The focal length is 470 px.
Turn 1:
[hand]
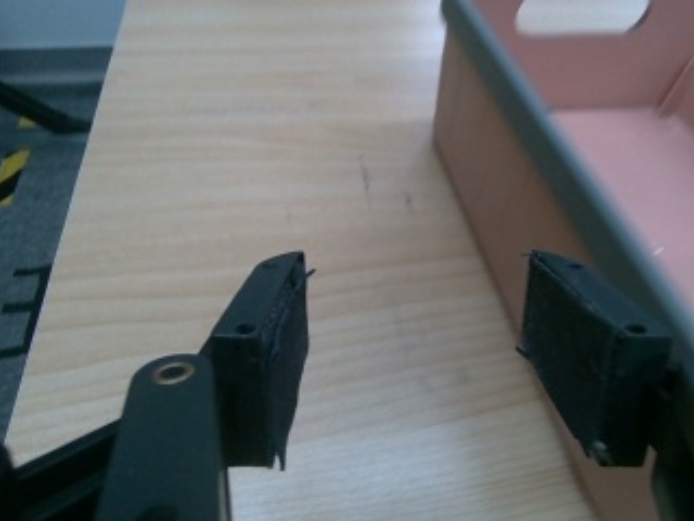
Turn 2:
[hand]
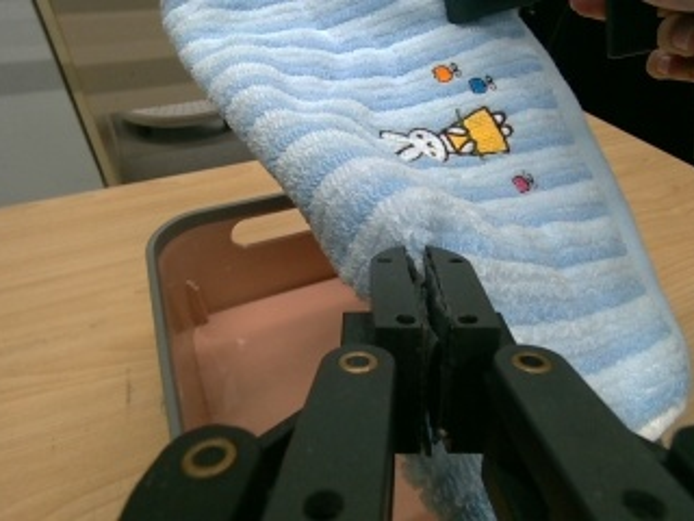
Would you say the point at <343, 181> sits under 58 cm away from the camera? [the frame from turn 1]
Yes.
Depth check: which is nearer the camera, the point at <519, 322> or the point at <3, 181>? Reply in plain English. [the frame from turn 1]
Checking the point at <519, 322> against the point at <3, 181>, the one with less depth is the point at <519, 322>.
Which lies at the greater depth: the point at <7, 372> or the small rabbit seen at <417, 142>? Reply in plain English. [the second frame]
As for the point at <7, 372> and the small rabbit seen at <417, 142>, the farther away is the point at <7, 372>.
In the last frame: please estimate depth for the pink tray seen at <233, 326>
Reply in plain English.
The z-distance from the camera to the pink tray seen at <233, 326> is 35.5 cm.
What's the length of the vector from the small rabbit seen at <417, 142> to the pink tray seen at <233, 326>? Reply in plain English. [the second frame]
The Euclidean distance from the small rabbit seen at <417, 142> to the pink tray seen at <233, 326> measures 22.9 cm.
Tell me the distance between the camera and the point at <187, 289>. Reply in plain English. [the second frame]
The photo places the point at <187, 289> at a depth of 33.7 cm.
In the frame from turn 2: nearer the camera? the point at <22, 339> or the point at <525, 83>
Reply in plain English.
Checking the point at <22, 339> against the point at <525, 83>, the one with less depth is the point at <525, 83>.
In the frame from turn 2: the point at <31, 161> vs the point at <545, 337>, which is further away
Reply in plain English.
Between the point at <31, 161> and the point at <545, 337>, the object deeper in the scene is the point at <31, 161>.
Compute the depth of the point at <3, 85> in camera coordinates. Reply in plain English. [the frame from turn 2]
The point at <3, 85> appears at a camera distance of 115.5 cm.
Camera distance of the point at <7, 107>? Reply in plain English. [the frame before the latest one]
The distance from the camera to the point at <7, 107> comes out to 96.8 cm.
